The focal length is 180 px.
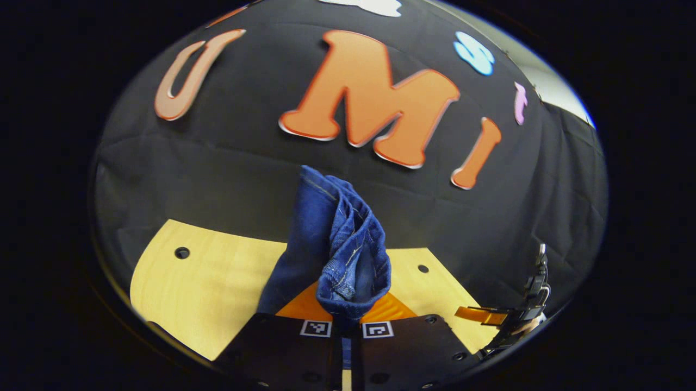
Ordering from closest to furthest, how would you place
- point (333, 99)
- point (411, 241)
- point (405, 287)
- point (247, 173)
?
point (333, 99) < point (247, 173) < point (405, 287) < point (411, 241)

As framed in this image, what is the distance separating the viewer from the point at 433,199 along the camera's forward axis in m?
0.521

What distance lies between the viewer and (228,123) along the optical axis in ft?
0.907

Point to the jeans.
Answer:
[342, 244]

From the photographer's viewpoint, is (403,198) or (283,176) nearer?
(283,176)

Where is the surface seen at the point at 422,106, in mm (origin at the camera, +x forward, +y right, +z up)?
(326, 176, 250)

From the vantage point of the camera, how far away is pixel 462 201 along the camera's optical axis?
0.565m

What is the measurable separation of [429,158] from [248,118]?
45.9cm

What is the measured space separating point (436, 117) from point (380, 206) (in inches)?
12.84

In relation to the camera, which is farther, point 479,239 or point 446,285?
point 479,239

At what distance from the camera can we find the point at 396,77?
0.277 m

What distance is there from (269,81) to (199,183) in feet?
1.119

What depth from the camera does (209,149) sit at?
298 mm

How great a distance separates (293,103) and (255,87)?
9.7cm

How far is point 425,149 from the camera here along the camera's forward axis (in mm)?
401

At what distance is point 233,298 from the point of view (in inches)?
11.47

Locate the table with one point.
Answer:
(207, 282)

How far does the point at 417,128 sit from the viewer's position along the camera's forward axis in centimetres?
36.2

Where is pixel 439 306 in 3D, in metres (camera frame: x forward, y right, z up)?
(0.401, 0.297, -0.389)
